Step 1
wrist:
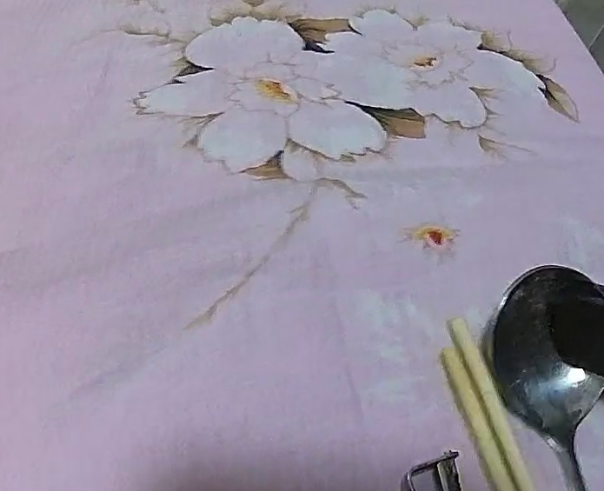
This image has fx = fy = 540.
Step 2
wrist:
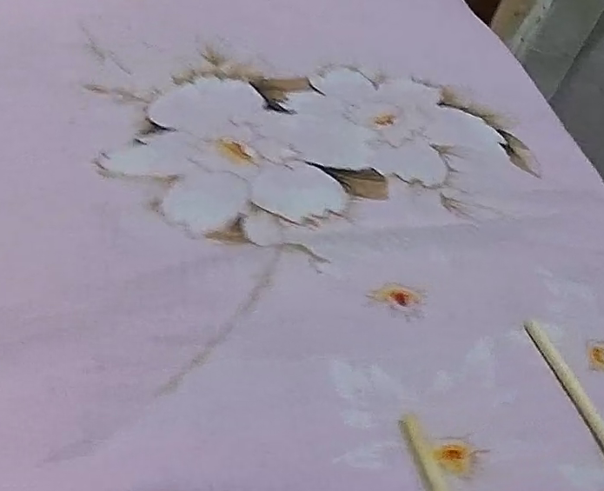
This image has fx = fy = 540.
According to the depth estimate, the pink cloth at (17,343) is 13.9 centimetres from the camera.
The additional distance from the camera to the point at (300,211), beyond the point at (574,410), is 4.7 centimetres.
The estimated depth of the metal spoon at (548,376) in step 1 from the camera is 12.8 centimetres.
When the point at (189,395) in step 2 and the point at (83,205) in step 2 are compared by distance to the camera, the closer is the point at (189,395) in step 2.
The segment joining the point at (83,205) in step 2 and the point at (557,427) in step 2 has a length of 17.3 centimetres.
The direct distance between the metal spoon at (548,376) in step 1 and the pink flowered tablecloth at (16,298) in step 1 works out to 15.3 centimetres.
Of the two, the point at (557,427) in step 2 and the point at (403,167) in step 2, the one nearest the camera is the point at (557,427) in step 2.
